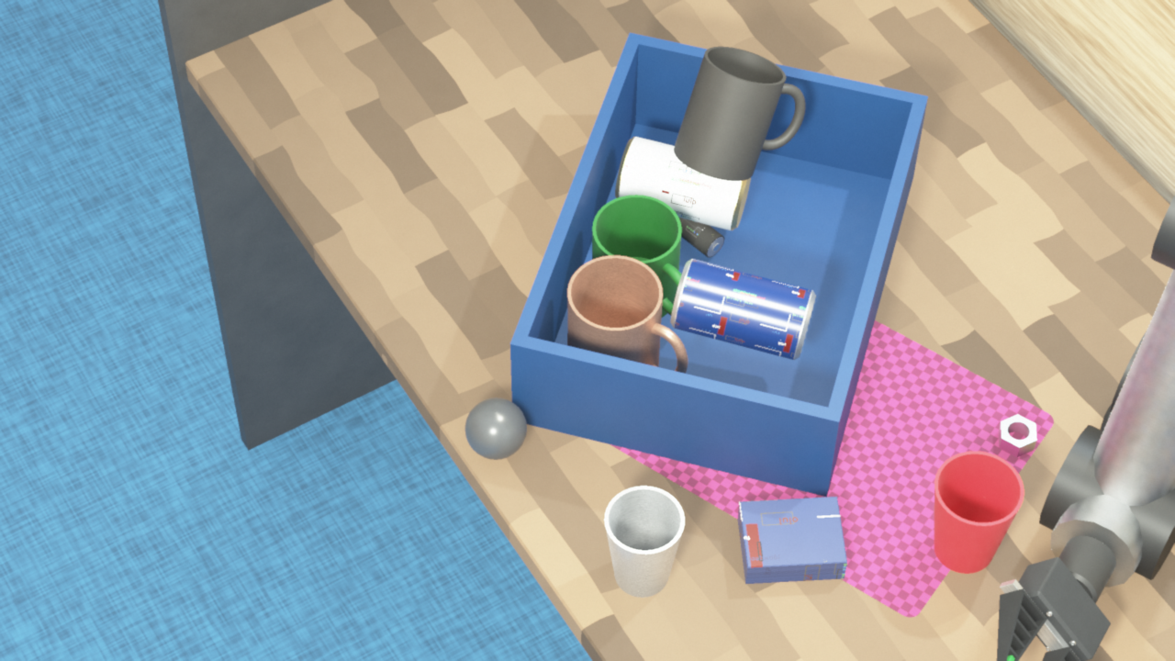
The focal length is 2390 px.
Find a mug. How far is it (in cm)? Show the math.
Position in the image: (620, 305)
Edges: (620, 357), (642, 263)
Apparent span = sqrt((642 - 620)^2 + (357 - 263)^2) = 97 px
Actual span ≈ 9.3 cm
Distance from the camera = focal length * actual span / apparent span = 2390 * 9.3 / 97 = 229.1 cm
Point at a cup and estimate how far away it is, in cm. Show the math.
Position in the image: (974, 500)
Edges: (977, 571), (979, 452)
Apparent span = sqrt((979 - 977)^2 + (571 - 452)^2) = 119 px
Actual span ≈ 10.8 cm
Distance from the camera = focal length * actual span / apparent span = 2390 * 10.8 / 119 = 216.9 cm
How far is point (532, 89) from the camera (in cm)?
247.4
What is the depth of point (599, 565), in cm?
212.9
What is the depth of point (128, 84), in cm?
344.3
